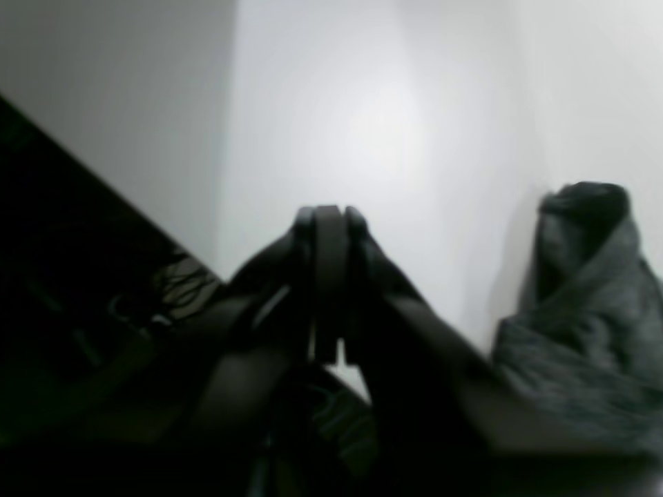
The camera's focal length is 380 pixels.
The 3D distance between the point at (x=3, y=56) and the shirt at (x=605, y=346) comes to 0.39 m.
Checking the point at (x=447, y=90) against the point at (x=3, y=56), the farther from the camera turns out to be the point at (x=447, y=90).
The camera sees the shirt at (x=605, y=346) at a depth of 0.26 m.
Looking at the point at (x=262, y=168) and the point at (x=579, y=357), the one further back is the point at (x=579, y=357).
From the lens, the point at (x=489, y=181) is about 0.26 m away.
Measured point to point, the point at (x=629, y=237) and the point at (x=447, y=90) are 0.16 m apart.
